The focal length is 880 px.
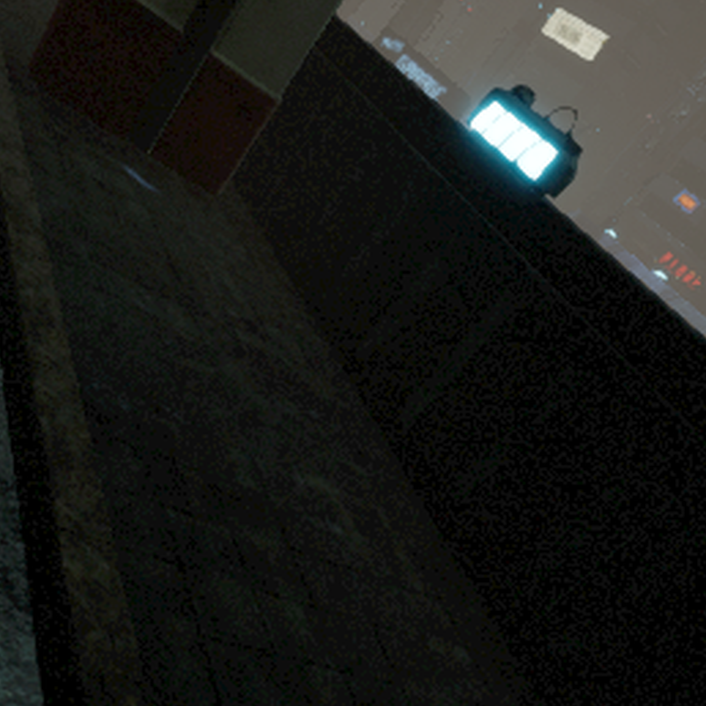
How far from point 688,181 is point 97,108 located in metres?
70.8

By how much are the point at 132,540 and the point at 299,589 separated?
1.01 m

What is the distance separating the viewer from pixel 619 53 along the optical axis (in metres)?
89.4

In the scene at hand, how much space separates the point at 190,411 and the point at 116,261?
66.5 inches

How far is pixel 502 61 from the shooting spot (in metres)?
85.5

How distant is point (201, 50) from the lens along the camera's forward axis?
8.80 meters

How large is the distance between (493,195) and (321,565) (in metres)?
3.87

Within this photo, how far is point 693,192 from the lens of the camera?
72723 millimetres

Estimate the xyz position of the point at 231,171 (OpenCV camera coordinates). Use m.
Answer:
(-1.34, -1.82, 9.69)

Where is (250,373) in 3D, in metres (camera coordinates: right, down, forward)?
(-0.76, 0.17, 6.29)

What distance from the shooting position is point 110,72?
28.5 ft

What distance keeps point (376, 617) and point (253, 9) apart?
20.8 feet

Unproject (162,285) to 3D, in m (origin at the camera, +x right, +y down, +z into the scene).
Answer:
(-1.42, -0.46, 6.54)

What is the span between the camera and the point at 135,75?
877cm

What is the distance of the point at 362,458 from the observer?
6.42m

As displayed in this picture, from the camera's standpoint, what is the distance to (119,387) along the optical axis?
15.7 ft

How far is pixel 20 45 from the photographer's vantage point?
940cm
